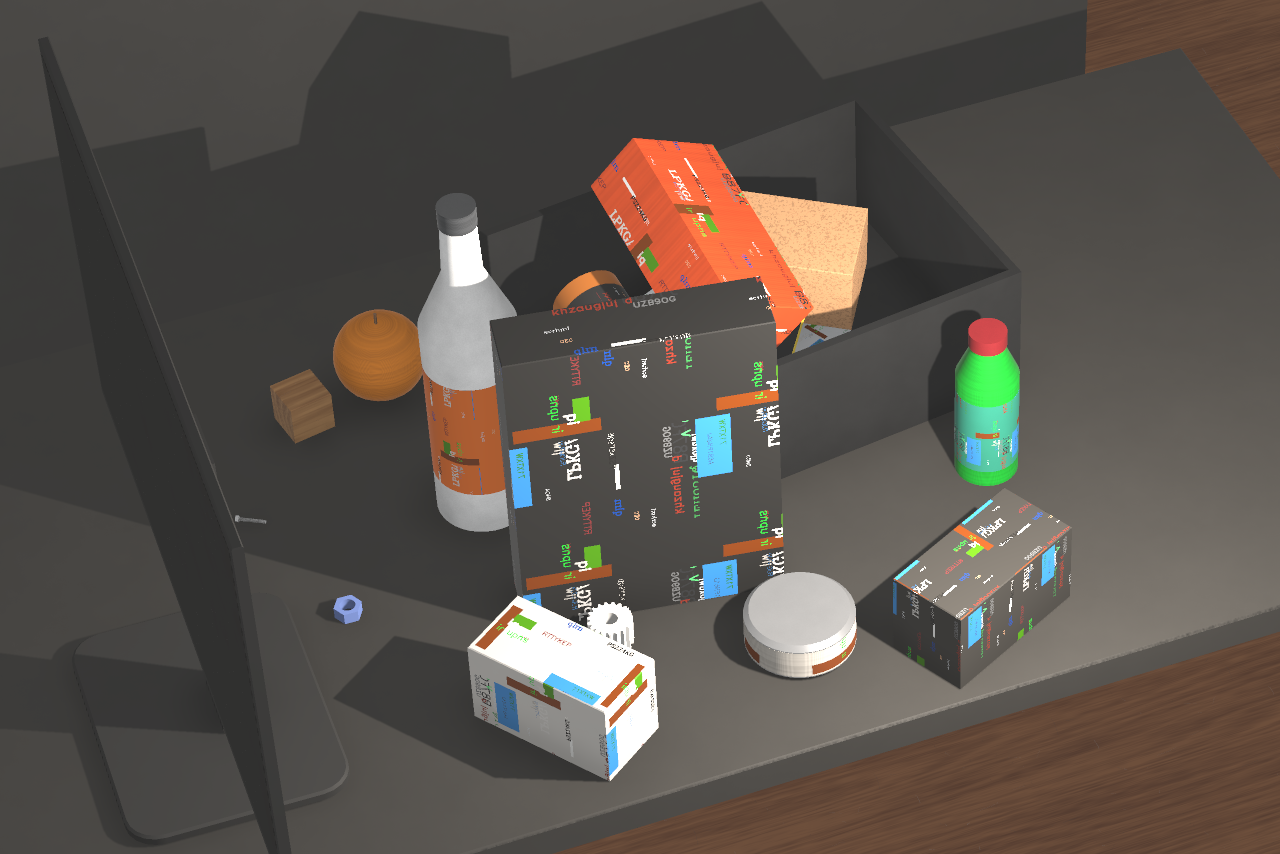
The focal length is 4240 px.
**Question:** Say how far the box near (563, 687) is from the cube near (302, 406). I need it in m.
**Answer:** Approx. 0.42 m

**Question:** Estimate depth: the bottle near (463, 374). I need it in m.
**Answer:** Approx. 3.20 m

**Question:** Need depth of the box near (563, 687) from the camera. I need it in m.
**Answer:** Approx. 3.08 m

